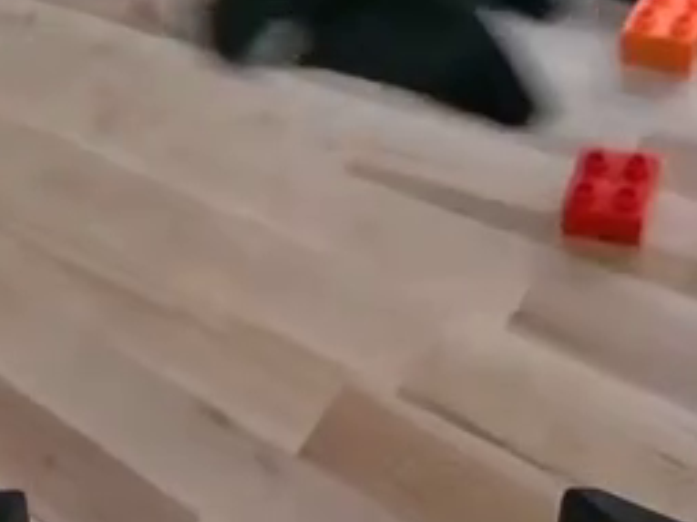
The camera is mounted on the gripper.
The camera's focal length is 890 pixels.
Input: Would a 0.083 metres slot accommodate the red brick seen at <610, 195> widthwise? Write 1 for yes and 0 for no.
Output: 1
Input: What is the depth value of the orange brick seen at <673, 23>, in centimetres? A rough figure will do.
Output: Close to 38 centimetres.
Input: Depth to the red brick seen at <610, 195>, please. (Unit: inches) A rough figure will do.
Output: Estimated at 14 inches.
